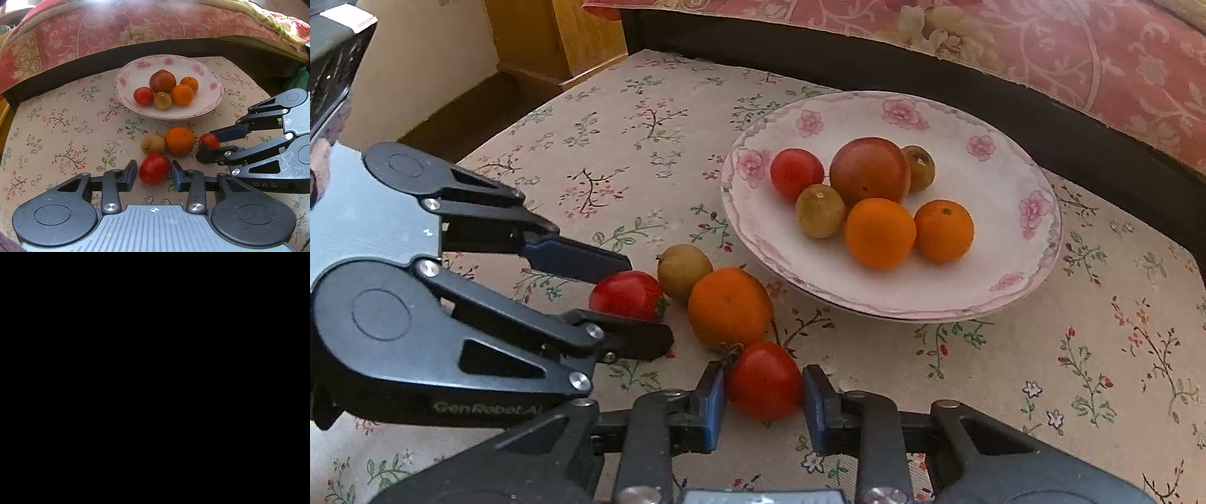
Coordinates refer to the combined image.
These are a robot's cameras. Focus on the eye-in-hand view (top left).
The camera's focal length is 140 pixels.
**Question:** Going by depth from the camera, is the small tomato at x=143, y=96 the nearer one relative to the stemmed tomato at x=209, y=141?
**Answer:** no

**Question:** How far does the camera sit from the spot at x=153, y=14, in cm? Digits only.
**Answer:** 24.4

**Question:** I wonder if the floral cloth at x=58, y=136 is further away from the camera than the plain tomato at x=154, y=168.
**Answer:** yes

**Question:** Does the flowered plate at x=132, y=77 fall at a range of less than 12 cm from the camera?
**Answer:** no

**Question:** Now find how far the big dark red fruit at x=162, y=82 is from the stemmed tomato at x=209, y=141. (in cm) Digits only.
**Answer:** 11.0

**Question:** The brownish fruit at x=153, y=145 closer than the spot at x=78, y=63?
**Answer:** yes

